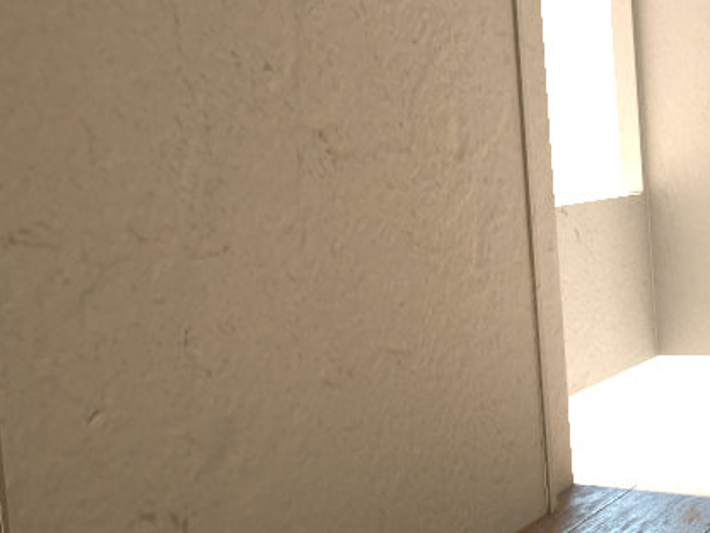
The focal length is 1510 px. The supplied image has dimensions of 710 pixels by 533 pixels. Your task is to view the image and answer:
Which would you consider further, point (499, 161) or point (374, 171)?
point (499, 161)

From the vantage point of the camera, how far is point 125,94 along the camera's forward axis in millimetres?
3868

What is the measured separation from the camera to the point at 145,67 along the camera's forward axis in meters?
3.94

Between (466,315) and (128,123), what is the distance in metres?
1.99

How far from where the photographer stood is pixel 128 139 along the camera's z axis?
3873 millimetres

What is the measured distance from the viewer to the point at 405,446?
16.6ft

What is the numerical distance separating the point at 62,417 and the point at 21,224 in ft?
1.53

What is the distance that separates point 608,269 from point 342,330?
201 inches

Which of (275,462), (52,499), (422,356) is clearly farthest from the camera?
(422,356)

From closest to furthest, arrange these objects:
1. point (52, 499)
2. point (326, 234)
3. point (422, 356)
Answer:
point (52, 499) → point (326, 234) → point (422, 356)

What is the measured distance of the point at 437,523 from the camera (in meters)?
5.26

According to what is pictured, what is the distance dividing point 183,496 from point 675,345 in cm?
681

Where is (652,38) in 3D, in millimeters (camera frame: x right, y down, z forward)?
(2018, -1545, 10156)

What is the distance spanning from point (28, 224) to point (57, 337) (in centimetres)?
28

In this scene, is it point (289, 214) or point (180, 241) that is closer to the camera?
point (180, 241)

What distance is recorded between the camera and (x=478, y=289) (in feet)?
18.4

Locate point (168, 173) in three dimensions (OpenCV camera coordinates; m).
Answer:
(-0.49, -0.24, 4.01)

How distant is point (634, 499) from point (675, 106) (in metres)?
4.55

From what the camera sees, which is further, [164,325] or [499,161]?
[499,161]

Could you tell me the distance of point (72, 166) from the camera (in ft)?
12.1

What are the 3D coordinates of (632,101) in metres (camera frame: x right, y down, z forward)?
(1.88, -1.12, 10.19)

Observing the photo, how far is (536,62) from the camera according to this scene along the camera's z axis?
6.39 m

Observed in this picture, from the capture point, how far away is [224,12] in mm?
4255
